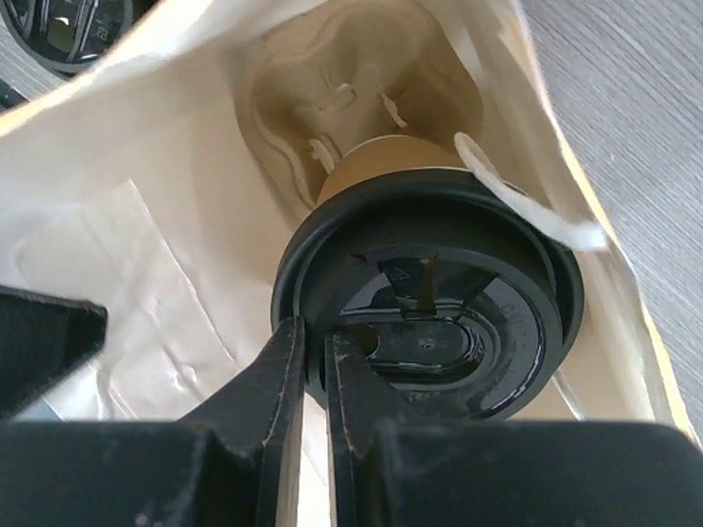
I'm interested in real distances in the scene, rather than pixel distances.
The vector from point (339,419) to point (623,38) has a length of 31 cm.
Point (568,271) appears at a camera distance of 15 cm.
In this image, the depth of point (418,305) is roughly 14 cm.
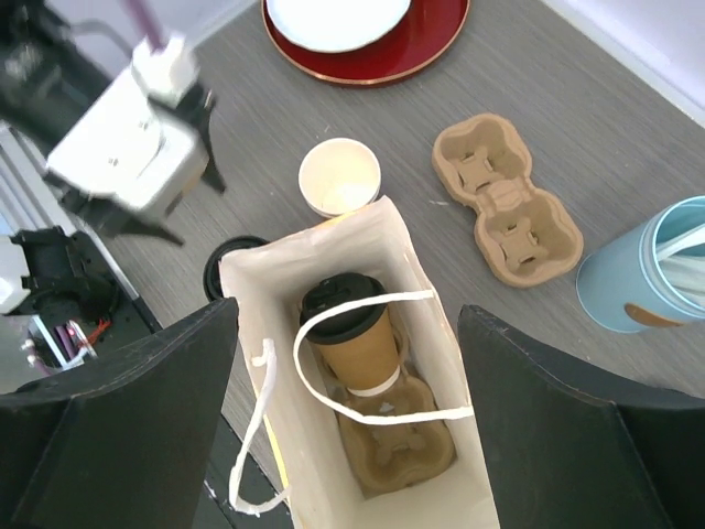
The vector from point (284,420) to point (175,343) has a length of 20 cm.
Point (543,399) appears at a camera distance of 8 cm.
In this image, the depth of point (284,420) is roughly 28 cm.
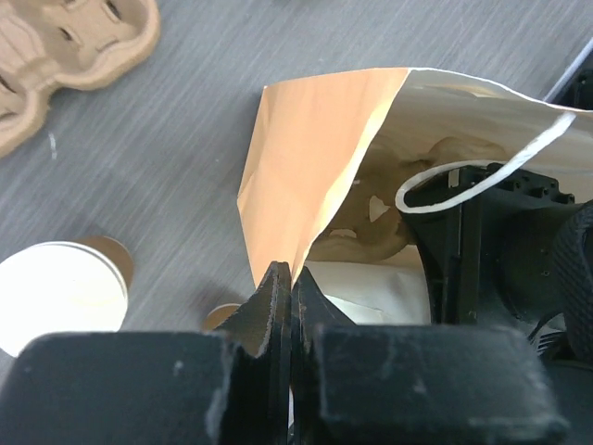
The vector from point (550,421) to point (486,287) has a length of 15 cm.
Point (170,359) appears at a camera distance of 3 cm.
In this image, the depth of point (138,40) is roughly 28 cm.
